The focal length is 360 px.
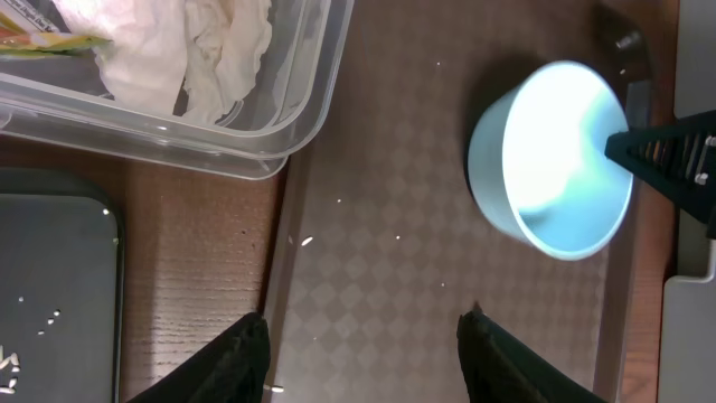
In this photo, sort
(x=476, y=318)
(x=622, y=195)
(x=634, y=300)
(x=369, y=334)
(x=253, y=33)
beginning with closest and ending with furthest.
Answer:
(x=476, y=318), (x=253, y=33), (x=369, y=334), (x=622, y=195), (x=634, y=300)

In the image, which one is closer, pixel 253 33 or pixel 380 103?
pixel 253 33

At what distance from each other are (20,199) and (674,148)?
1.109ft

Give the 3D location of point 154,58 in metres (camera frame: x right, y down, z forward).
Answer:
(-0.080, -0.056, 0.140)

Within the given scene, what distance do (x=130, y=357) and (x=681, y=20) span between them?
52.6 cm

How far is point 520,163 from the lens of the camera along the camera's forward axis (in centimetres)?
26.5

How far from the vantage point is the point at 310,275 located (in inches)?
8.16

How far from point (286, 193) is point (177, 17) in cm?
9.6

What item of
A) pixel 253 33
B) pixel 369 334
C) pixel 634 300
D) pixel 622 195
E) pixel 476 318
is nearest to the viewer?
pixel 476 318

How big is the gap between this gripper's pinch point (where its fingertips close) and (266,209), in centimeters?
11.9

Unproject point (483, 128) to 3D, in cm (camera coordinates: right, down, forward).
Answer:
(8.0, -4.8, 23.7)

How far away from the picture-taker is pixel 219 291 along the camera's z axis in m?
0.190

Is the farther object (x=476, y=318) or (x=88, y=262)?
(x=88, y=262)

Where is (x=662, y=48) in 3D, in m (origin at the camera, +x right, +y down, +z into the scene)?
(0.290, -0.147, 0.346)

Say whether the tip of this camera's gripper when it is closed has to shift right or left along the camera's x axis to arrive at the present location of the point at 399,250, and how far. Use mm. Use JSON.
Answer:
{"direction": "right", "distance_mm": 26}

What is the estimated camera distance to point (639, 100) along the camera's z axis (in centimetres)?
31.5

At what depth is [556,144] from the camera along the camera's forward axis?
0.268 metres

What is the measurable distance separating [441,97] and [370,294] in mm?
136

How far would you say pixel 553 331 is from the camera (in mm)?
285

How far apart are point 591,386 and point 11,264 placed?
0.395 metres

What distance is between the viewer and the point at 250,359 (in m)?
0.084

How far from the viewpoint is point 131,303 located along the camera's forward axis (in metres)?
0.174

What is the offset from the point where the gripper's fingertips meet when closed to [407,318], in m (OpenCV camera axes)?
(0.031, 0.041, 0.137)

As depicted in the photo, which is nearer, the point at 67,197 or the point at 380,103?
the point at 67,197

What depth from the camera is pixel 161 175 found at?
7.03 inches

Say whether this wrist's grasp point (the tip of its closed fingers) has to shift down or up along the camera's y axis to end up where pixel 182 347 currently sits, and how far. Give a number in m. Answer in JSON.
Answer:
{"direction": "down", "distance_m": 0.040}

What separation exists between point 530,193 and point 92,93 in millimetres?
269
